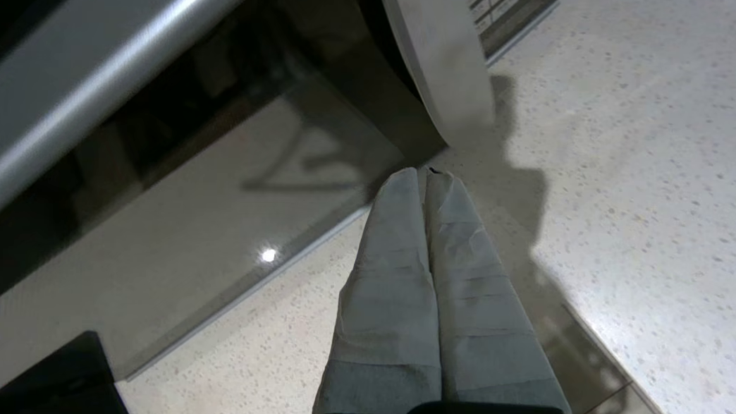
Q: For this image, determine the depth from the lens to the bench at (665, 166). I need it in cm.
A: The bench at (665, 166) lies at roughly 33.3 centimeters from the camera.
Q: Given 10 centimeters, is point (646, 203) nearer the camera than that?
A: no
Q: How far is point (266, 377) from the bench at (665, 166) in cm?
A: The distance from point (266, 377) to the bench at (665, 166) is 37.0 centimeters.
